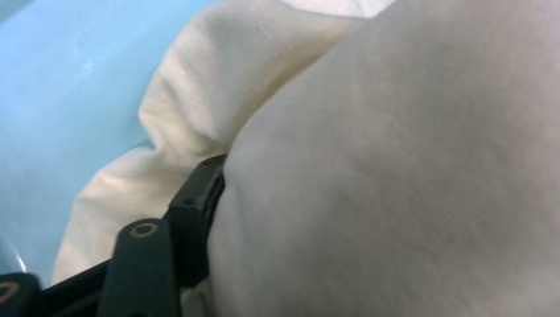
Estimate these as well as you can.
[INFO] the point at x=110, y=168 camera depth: 10.9 centimetres
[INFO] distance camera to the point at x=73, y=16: 12.7 centimetres
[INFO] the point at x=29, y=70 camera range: 12.5 centimetres
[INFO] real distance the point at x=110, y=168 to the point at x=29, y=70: 6.4 centimetres
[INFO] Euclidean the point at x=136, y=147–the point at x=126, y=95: 2.7 centimetres
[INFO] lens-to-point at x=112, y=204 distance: 10.8 centimetres
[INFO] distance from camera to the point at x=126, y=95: 12.4 centimetres
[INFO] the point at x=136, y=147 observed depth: 11.5 centimetres
